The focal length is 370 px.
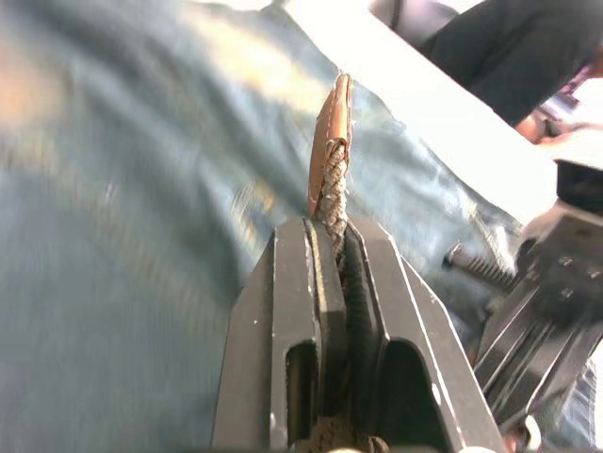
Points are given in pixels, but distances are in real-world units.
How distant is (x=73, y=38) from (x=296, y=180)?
7.26 inches

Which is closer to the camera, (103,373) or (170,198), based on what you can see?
(103,373)

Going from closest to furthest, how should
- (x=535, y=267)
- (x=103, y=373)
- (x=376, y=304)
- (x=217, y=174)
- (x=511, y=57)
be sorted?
(x=376, y=304) < (x=103, y=373) < (x=535, y=267) < (x=217, y=174) < (x=511, y=57)

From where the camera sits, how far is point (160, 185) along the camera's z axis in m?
0.190

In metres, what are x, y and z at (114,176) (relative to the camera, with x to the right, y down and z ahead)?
(-0.093, -0.025, 0.185)

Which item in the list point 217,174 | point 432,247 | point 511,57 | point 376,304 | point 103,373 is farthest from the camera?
point 511,57

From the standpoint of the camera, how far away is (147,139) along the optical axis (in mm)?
210

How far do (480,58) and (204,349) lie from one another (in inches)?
38.66

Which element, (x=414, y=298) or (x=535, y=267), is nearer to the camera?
(x=414, y=298)

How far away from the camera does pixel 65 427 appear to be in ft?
0.365

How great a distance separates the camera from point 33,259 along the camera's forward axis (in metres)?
0.144

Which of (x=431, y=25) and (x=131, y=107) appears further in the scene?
(x=431, y=25)

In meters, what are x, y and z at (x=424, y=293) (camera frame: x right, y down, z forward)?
(0.022, 0.012, 0.065)

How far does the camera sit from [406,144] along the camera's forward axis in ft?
1.200

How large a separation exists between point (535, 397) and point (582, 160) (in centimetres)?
9.6

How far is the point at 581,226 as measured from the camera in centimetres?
16.5

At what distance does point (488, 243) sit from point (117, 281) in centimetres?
27.6

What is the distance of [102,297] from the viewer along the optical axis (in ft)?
0.472

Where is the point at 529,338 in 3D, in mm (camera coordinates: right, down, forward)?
(95, 46, 150)

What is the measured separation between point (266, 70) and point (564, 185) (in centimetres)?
29.2

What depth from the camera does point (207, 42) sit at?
0.355m

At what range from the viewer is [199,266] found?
16.7 centimetres

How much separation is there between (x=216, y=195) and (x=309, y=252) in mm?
139
